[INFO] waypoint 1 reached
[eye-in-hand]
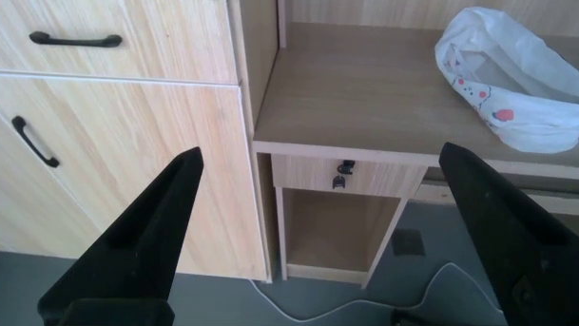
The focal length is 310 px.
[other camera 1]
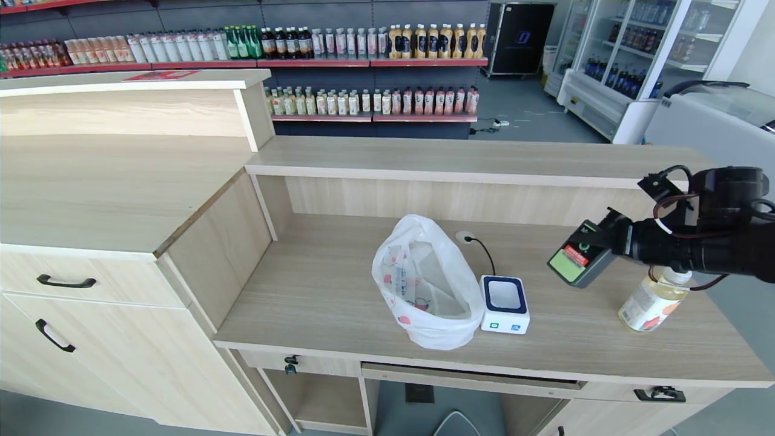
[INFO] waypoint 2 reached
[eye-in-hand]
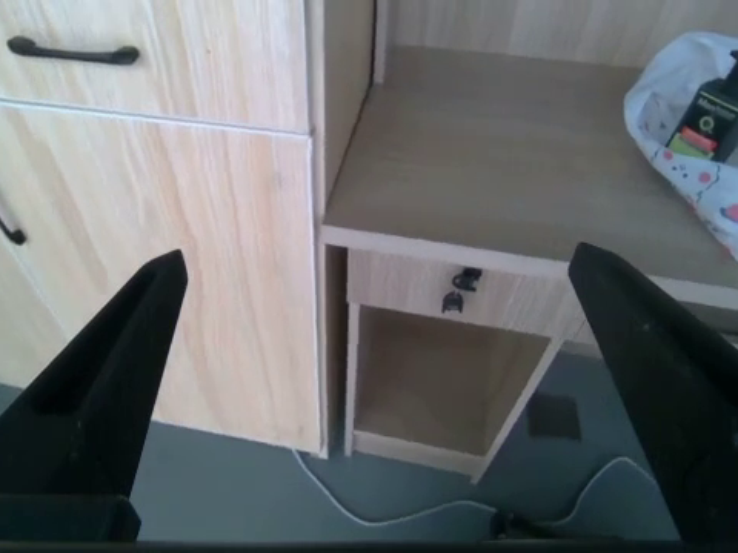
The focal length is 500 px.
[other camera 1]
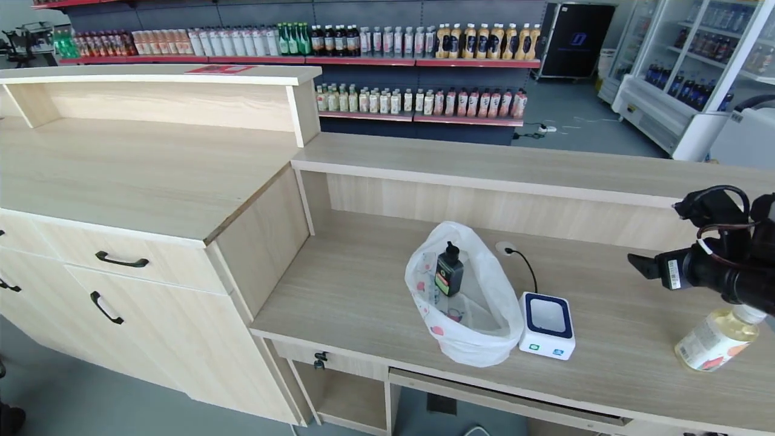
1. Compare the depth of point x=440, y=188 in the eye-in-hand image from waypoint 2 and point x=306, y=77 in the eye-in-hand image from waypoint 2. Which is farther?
point x=440, y=188 in the eye-in-hand image from waypoint 2
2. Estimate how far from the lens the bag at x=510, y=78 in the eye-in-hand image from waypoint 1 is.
about 645 millimeters
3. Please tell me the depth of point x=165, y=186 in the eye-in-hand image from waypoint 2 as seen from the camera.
about 552 millimeters
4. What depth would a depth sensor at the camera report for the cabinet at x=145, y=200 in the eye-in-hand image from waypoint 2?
about 572 millimeters
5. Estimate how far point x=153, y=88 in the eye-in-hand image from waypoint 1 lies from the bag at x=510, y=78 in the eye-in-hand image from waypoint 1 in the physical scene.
about 694 millimeters
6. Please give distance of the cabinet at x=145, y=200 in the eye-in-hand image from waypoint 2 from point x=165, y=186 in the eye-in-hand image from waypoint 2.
about 41 millimeters
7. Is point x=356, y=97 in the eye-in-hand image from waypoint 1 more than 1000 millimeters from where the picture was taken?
no
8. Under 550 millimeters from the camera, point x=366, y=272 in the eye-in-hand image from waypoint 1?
no
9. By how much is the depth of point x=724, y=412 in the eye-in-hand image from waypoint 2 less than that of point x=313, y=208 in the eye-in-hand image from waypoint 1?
1065 millimeters
